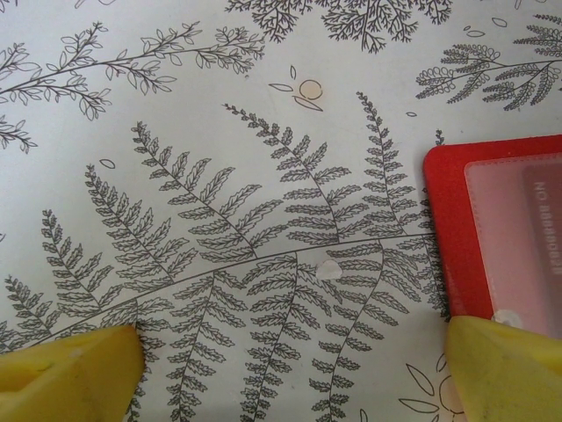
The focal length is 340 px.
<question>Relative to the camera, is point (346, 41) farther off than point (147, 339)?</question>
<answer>Yes</answer>
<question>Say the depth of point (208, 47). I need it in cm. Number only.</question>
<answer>11</answer>
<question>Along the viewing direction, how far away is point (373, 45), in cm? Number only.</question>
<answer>12</answer>
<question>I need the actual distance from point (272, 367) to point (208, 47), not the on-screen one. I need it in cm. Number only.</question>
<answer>10</answer>
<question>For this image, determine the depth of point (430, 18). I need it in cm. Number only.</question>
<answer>12</answer>
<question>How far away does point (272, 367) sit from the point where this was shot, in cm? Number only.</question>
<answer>9</answer>
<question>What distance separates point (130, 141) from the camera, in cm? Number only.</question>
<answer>11</answer>
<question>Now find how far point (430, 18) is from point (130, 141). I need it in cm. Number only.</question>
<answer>11</answer>
